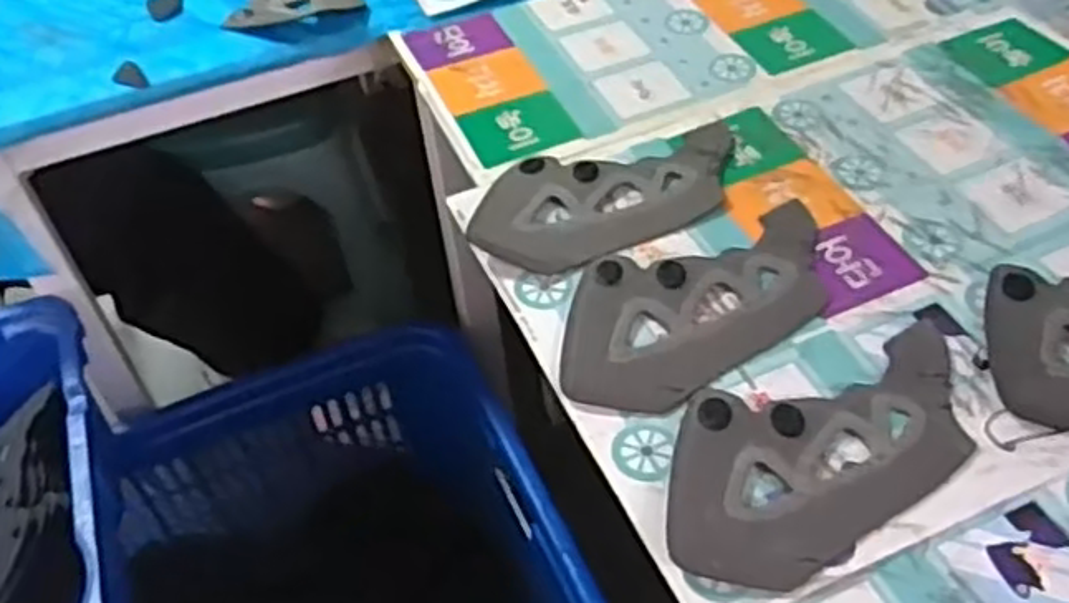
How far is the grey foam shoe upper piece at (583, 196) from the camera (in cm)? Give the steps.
Edge pixels: (466, 231), (722, 181)
True size ≈ 19.3 cm
Apparent size = √((722 - 466)² + (231 - 181)²) = 261 px
Focal length ≈ 1010 px
Depth = focal length · true size / apparent size = 1010 · 19.3 / 261 = 74.7 cm
